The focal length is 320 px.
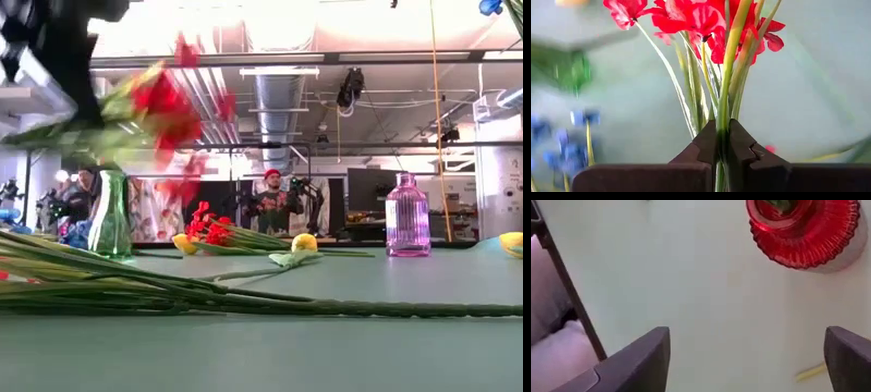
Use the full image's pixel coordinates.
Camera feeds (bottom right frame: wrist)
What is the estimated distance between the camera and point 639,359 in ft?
0.262

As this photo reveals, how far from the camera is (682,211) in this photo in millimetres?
310

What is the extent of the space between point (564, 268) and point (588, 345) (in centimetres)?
30.2

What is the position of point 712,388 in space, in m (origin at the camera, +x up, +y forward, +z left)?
(-0.085, 0.300, -0.012)

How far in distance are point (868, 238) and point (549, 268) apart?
2.251 ft

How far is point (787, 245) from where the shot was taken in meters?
0.158

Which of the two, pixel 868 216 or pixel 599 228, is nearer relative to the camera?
pixel 868 216

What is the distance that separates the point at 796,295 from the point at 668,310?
126 millimetres

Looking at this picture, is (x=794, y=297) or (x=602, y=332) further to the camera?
(x=602, y=332)

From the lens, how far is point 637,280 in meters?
0.339

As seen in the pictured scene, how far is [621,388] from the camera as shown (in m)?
0.066

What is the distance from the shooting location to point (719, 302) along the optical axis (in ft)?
0.962

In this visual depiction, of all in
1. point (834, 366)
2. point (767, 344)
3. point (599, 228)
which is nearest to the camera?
point (834, 366)

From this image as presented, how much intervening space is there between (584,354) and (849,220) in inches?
23.79

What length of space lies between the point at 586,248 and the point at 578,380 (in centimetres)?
32.7

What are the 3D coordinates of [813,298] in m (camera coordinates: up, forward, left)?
(-0.002, 0.251, -0.090)

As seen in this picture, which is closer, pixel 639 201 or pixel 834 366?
pixel 834 366

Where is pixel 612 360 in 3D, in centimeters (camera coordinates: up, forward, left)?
(-1.5, 8.0, 2.1)

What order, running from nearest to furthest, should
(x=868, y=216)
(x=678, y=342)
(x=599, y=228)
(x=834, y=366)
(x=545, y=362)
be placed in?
(x=834, y=366) → (x=868, y=216) → (x=678, y=342) → (x=599, y=228) → (x=545, y=362)

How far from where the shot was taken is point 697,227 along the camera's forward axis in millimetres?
302

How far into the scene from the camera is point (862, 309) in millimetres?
233

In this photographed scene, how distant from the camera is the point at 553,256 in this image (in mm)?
400
